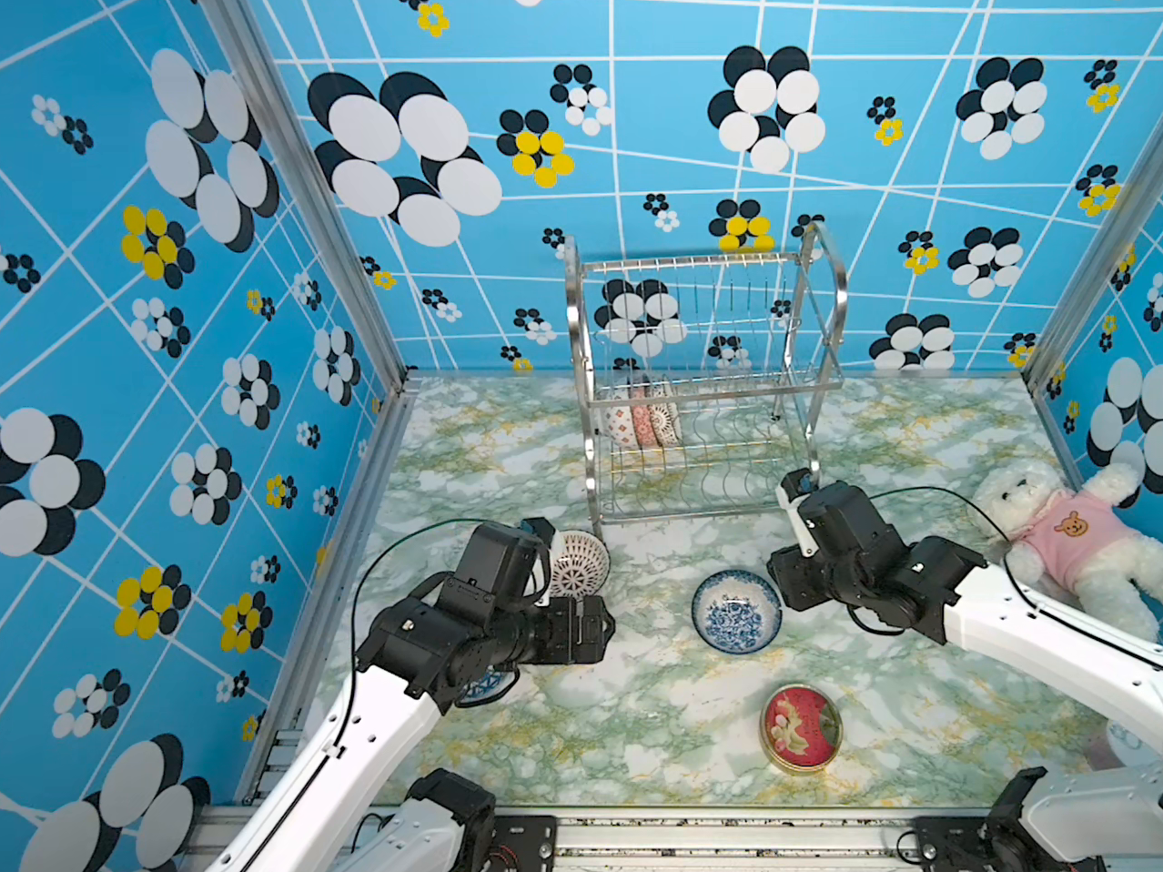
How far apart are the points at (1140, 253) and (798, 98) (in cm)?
56.6
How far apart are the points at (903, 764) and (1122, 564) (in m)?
0.392
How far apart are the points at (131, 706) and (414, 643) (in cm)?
41.5
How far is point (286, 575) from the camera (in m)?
0.950
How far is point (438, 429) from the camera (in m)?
1.154
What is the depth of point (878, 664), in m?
0.891
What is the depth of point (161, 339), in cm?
71.5
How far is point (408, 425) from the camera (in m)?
1.159
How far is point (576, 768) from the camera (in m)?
0.811
